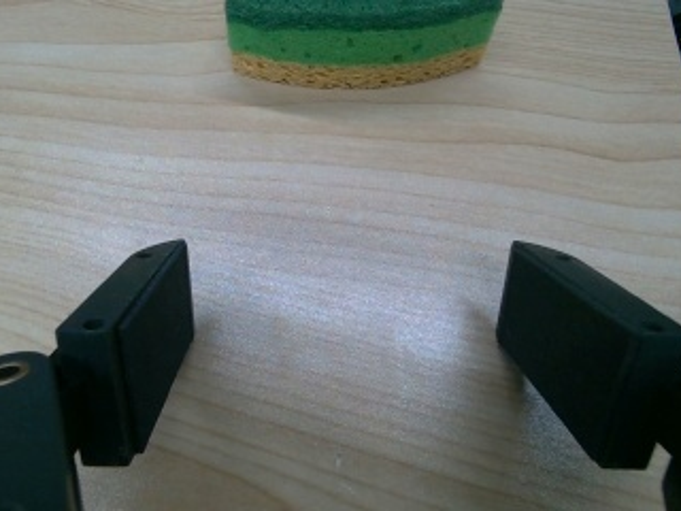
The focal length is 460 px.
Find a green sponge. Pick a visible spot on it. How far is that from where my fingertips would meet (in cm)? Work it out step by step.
Where the fingertips would meet: at (344, 290), depth: about 11.2 cm
Green sponge: at (313, 43), depth: about 12.9 cm
Ahead = object depth - fingertip depth = 12.9 - 11.2 = 1.7 cm
Right of the fingertips: about -0.7 cm
Down from the fingertips: about -6.8 cm
Straight-line distance = sqrt(ahead^2 + right^2 + down^2) = sqrt(1.7^2 + (-0.7)^2 + (-6.8)^2) = 7.0 cm
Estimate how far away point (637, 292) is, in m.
0.115
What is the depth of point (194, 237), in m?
0.121
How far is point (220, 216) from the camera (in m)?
0.124
